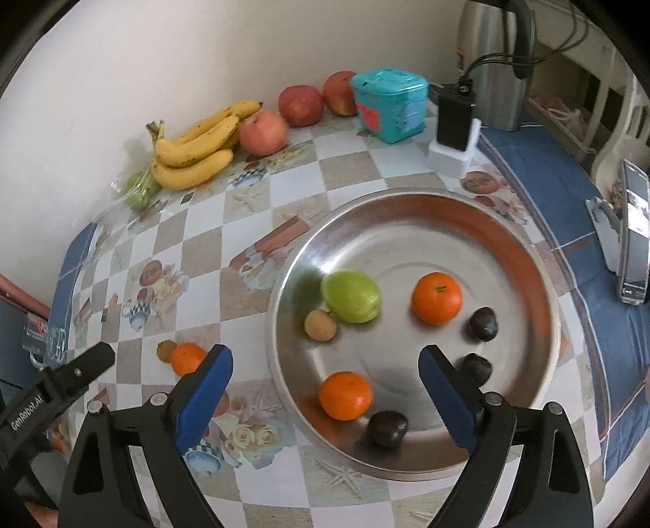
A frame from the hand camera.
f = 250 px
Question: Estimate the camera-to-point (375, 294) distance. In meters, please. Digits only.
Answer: 0.179

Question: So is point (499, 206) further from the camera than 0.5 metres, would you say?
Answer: Nope.

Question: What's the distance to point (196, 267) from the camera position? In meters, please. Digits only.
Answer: 0.272

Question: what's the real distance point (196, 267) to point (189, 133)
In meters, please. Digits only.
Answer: 0.248

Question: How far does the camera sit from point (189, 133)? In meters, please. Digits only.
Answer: 0.321

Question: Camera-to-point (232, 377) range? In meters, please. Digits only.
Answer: 0.207

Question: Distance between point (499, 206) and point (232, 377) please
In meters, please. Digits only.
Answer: 0.324

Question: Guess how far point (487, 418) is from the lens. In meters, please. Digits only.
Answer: 0.059

